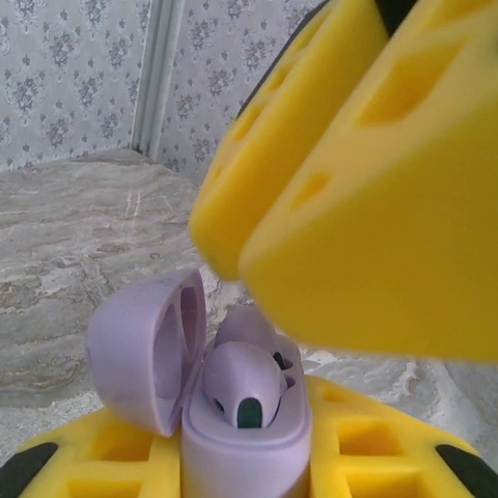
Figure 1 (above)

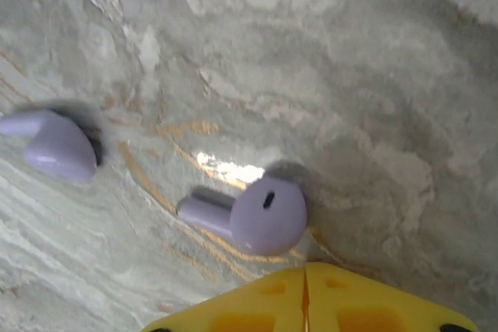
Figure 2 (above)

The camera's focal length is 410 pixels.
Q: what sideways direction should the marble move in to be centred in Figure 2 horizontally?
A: left
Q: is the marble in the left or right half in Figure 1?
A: left
